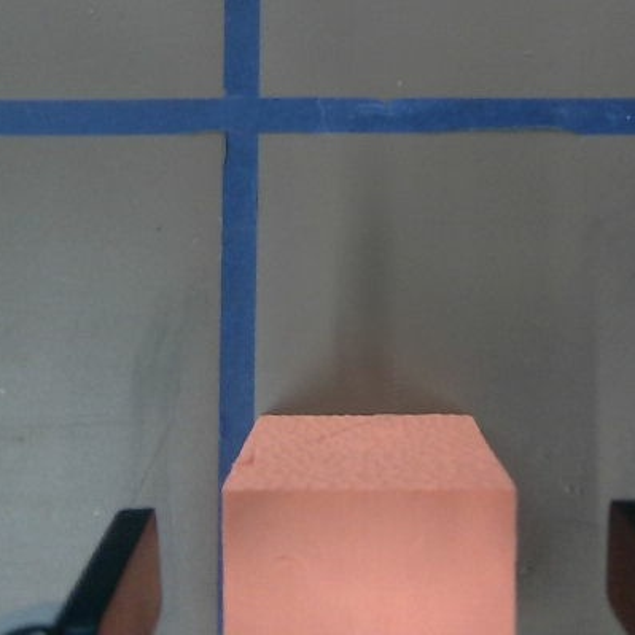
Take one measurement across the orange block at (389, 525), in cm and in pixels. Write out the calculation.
True size: about 5.9 cm
Edge pixels: (223, 525), (514, 525)
Apparent size = 514 - 223 = 291 px
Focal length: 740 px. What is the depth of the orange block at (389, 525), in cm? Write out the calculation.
Depth = focal length * true size / apparent size = 740 * 5.9 / 291 = 15.0 cm
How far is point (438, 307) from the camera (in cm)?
20.3
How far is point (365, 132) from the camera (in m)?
0.202
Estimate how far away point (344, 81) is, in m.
0.201
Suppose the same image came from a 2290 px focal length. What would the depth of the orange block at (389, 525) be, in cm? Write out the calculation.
Depth = focal length * true size / apparent size = 2290 * 5.9 / 291 = 46.4 cm
